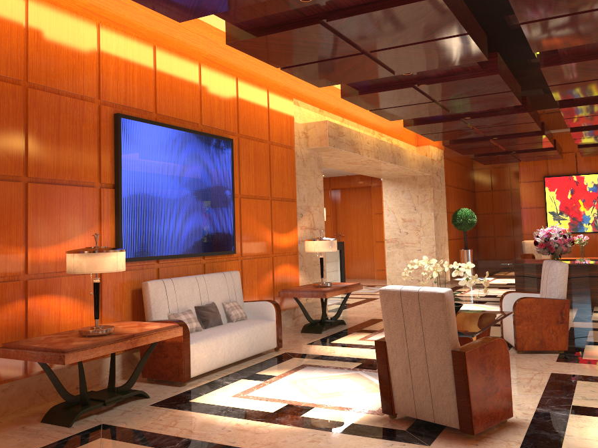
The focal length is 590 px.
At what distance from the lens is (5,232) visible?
464cm

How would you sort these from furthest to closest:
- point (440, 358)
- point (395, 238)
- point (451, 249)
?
1. point (451, 249)
2. point (395, 238)
3. point (440, 358)

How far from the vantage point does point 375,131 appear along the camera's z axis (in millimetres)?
12431

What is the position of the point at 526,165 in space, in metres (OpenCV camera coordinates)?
(6.99, -1.81, 18.25)

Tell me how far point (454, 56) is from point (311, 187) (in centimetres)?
363

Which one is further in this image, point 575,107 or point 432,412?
point 575,107

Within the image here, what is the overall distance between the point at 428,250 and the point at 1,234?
461 inches

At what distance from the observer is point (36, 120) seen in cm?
491

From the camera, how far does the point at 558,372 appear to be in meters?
5.62

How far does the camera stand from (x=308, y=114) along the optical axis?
9.61 meters

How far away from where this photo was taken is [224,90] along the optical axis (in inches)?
292

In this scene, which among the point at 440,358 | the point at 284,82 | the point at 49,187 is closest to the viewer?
the point at 440,358

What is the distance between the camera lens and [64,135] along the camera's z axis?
5167mm

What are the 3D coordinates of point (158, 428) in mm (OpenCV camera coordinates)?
(-999, 1452, 4280)

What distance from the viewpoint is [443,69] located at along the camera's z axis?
7464 mm

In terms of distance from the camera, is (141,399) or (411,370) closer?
(411,370)

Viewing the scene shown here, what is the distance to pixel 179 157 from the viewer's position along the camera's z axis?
6.49 metres

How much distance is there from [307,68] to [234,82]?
1219 millimetres

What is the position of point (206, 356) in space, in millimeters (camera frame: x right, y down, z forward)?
(-878, 1261, 5691)

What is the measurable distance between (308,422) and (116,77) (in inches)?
146

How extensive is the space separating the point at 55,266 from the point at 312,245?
12.7 ft

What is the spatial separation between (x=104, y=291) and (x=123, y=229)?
616mm

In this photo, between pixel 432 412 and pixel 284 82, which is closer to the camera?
pixel 432 412
